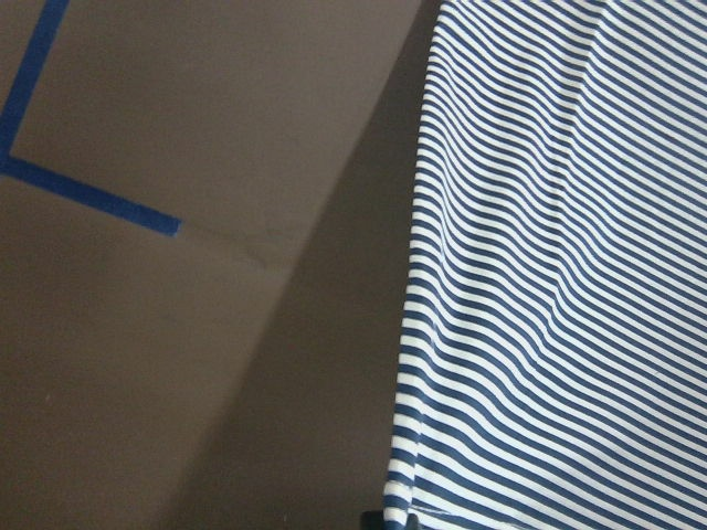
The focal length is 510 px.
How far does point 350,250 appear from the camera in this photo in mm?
255

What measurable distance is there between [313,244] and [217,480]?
4.78 inches

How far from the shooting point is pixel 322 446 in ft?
0.821

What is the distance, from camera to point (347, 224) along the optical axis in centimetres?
25.6

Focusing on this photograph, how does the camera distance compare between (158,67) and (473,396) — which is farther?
(158,67)

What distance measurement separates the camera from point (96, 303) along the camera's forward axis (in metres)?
0.238

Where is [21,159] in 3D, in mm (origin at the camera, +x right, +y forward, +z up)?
(-155, 239, 51)

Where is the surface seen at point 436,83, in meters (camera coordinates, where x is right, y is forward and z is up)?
(0.038, 0.236, 0.085)

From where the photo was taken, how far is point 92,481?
0.236m

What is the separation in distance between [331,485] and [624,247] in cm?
19.2

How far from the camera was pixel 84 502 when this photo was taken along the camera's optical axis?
0.770ft

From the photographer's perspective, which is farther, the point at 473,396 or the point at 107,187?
the point at 107,187

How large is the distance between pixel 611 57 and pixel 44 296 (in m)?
0.310

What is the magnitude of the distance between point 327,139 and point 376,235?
0.178ft

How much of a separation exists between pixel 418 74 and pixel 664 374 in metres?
0.195

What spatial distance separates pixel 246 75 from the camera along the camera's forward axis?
25.7 centimetres

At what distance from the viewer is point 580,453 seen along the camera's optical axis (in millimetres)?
231

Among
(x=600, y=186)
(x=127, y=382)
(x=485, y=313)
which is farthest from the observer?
(x=600, y=186)

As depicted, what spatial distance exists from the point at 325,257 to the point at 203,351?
0.240 ft

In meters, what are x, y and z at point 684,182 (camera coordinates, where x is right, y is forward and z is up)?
(0.179, 0.278, 0.046)

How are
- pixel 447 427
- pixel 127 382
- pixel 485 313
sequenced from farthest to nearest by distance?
pixel 127 382
pixel 485 313
pixel 447 427

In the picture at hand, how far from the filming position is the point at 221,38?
25.5cm

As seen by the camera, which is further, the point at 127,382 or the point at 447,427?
the point at 127,382
